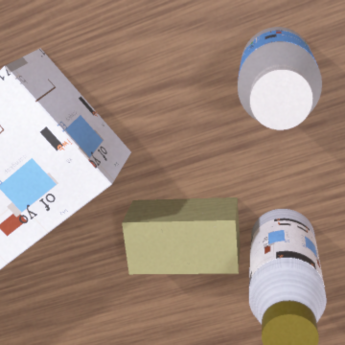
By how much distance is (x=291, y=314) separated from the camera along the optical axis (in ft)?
0.986

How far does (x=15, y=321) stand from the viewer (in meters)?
0.472

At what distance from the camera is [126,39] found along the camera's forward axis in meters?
0.373

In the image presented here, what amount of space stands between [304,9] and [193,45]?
0.071 meters

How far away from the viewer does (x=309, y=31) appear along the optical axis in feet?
1.164

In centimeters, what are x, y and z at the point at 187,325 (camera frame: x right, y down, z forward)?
(1.2, 11.9, 45.0)

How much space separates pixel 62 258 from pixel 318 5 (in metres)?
0.258

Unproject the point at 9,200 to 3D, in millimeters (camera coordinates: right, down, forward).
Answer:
(-102, 18, 362)

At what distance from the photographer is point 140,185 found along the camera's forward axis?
1.346ft

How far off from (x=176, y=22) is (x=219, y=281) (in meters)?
0.191

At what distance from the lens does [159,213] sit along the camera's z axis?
391mm

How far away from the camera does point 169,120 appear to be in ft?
1.276

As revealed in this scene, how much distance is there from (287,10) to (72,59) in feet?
0.468

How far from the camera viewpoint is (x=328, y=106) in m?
0.370

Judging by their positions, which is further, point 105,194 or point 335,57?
point 105,194
